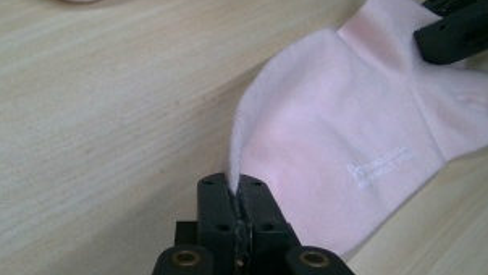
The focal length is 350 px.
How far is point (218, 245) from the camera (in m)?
0.077
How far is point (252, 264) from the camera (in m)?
0.077
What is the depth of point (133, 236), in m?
0.113
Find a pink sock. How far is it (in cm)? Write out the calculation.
Pixel: (356, 117)
Edges: (301, 41), (413, 191)
Apparent size = sqrt((413 - 301)^2 + (191 - 41)^2) = 187 px
Real size ≈ 7.9 cm
Distance from the camera = focal length * real size / apparent size = 350 * 7.9 / 187 = 14.8 cm
